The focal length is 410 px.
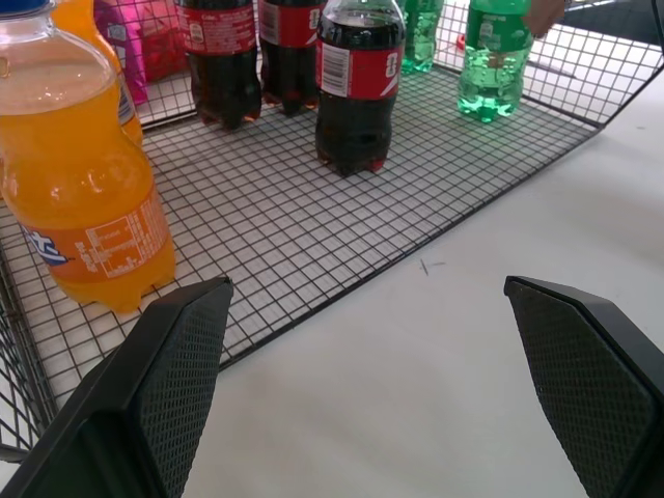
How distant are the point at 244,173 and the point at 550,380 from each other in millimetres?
280

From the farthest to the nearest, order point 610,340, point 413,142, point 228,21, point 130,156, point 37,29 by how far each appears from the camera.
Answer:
1. point 413,142
2. point 228,21
3. point 130,156
4. point 37,29
5. point 610,340

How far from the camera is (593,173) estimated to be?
338mm

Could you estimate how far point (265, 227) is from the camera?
10.94 inches

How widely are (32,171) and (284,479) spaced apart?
16.2 centimetres

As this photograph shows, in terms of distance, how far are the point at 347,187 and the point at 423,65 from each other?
259 mm

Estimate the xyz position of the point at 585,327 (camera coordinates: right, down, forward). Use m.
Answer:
(0.046, 0.014, 0.072)

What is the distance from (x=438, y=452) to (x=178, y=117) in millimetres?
354

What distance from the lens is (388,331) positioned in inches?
8.60

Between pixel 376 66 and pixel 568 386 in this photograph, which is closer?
pixel 568 386

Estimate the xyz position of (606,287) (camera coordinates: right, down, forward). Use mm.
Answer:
(169, 22, 245)

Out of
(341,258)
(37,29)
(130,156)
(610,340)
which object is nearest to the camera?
(610,340)

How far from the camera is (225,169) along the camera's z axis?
0.327 meters

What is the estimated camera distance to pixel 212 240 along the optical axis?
26.7cm

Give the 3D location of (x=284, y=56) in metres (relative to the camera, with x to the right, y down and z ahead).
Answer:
(-0.038, -0.168, 0.348)

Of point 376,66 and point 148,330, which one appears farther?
point 376,66

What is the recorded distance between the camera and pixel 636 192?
1.049 feet

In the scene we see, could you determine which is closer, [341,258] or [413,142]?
[341,258]

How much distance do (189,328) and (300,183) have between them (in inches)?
9.84

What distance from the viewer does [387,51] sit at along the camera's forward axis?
0.864 feet

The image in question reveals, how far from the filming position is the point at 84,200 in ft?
0.575

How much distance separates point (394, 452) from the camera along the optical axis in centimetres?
17.3

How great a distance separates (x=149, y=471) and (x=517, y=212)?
29.4 centimetres
